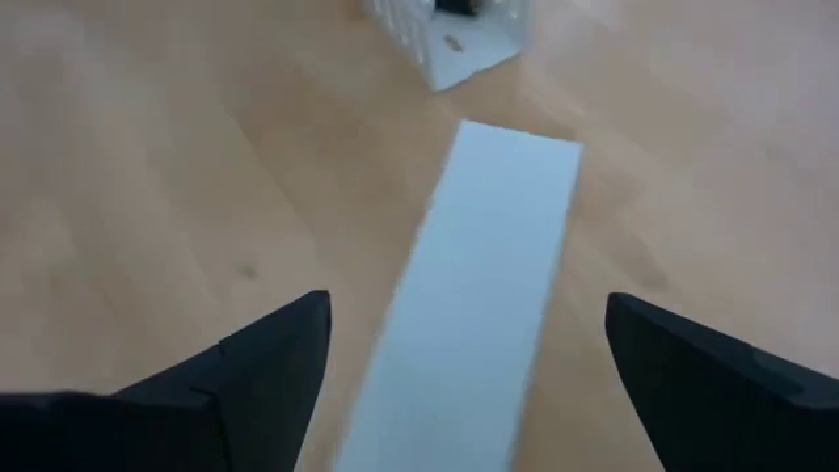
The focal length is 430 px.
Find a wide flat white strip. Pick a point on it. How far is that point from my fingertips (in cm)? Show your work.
Where the fingertips would meet: pixel (464, 310), depth ≈ 10.9 cm
Wide flat white strip: pixel (479, 264), depth ≈ 16.6 cm
Forward = object depth − fingertip depth = 16.6 − 10.9 = 5.7 cm
Right of the fingertips ≈ 1.1 cm
Down from the fingertips ≈ -0.8 cm
Straight-line distance = √(forward² + right² + down²) = √(5.7² + 1.1² + (-0.8)²) = 5.9 cm
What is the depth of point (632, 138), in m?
0.187
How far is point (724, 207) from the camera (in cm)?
16.8
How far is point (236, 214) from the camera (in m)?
0.190
